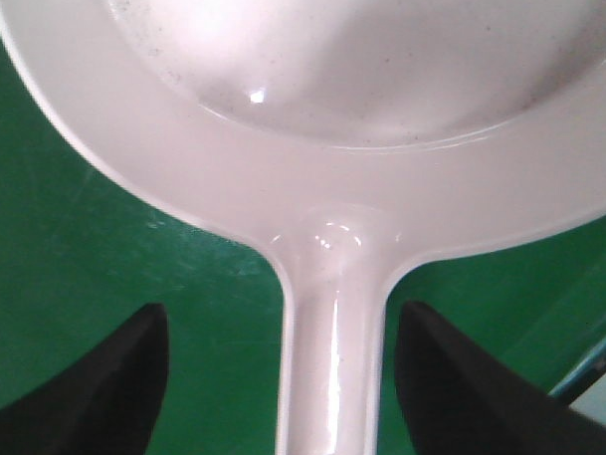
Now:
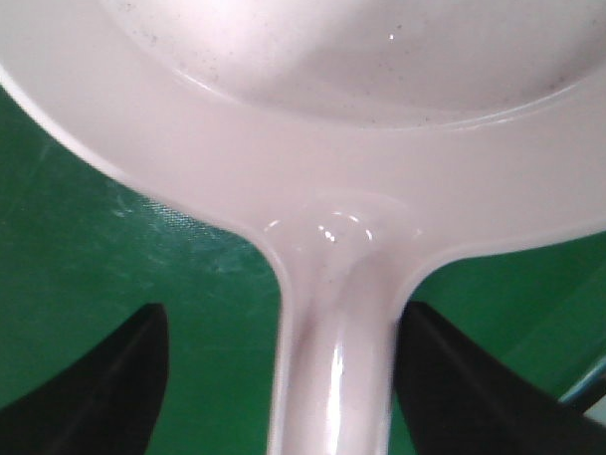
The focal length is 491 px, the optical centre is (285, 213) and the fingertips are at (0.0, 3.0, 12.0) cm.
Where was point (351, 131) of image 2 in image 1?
[350, 150]
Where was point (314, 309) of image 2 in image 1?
[312, 303]
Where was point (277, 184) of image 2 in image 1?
[282, 200]
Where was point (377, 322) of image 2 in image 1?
[365, 313]
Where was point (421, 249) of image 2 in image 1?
[402, 252]
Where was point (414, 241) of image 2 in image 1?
[396, 246]
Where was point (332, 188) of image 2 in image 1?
[330, 201]
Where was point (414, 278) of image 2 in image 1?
[394, 277]
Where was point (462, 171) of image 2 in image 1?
[443, 184]
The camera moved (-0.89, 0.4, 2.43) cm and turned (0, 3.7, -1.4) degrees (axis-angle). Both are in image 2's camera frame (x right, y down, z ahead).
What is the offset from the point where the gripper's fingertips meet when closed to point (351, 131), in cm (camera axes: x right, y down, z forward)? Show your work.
Same point in image 1: (350, 150)
Lens distortion: small
With the camera's turn undone = (350, 150) rotated by (0, -3.7, 1.4) degrees = (319, 152)
Shift in x = 319 - 351 = -32 px
Pixels from centre = 319 - 285 = 34 px
Depth = (focal length · move right - pixels from centre · move ahead) / shift = (491 · (-0.89) - 34 · 2.43) / (-32) = (-436.99 - 82.62) / (-32) = -519.61 / (-32) = 16.2 cm
Right of the camera = (x - centre x) · depth / focal length = (351 - 285) · 16.2 / 491 = 2.2 cm
Down from the camera = (y - centre y) · depth / focal length = (131 - 213) · 16.2 / 491 = -2.7 cm
From the fingertips = (right, down, depth) - fingertips = (2.2, -2.7, 16.2) - (0.0, 3.0, 12.0) = (2.2, -5.7, 4.2) cm
Between the fingers? no
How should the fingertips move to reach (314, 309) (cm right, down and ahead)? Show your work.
Same point in image 1: (312, 303)
Lens distortion: small
With the camera's turn undone = (312, 303) rotated by (0, -3.7, 1.4) degrees = (278, 303)
Shift in x = 278 - 314 = -36 px
Pixels from centre = 278 - 285 = -7 px
Depth = (focal length · move right - pixels from centre · move ahead) / shift = (491 · (-0.89) - (-7) · 2.43) / (-36) = (-436.99 - (-17.01)) / (-36) = -419.98 / (-36) = 11.7 cm
Right of the camera = (x - centre x) · depth / focal length = (314 - 285) · 11.7 / 491 = 0.7 cm
Down from the camera = (y - centre y) · depth / focal length = (309 - 213) · 11.7 / 491 = 2.3 cm
From the fingertips = (right, down, depth) - fingertips = (0.7, 2.3, 11.7) - (0.0, 3.0, 12.0) = (0.7, -0.7, -0.3) cm
Between the fingers? yes
